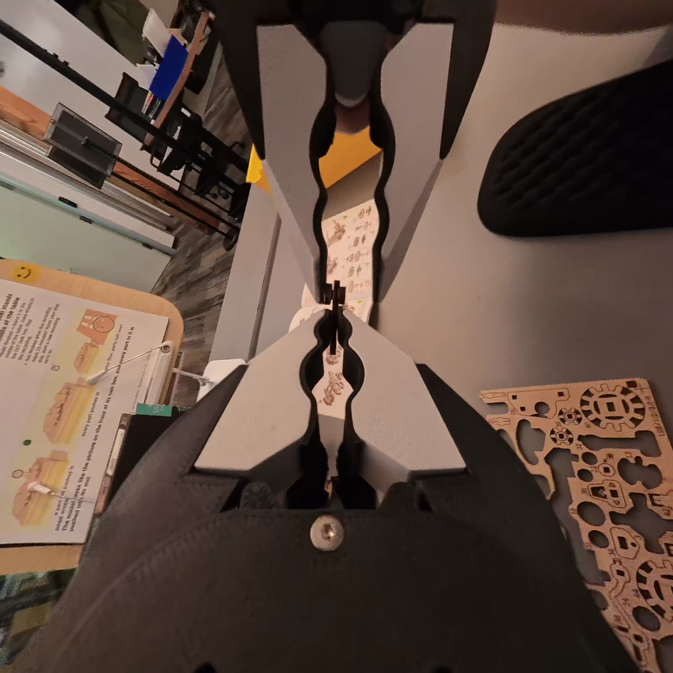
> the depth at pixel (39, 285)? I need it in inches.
14.0 in.
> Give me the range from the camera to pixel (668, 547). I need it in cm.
15.6 cm.
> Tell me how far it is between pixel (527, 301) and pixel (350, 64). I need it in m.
0.213 m.
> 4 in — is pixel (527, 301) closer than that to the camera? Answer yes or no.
No.
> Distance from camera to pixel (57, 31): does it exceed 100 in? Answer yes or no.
Yes.
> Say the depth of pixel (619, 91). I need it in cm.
21.9 cm.
